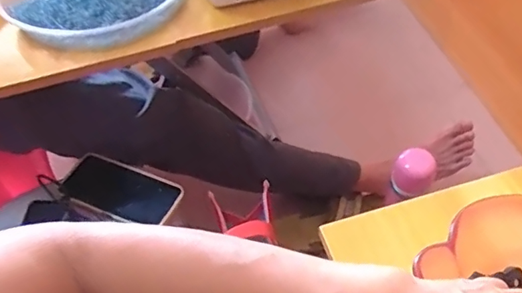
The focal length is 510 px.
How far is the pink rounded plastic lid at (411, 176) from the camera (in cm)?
78.4
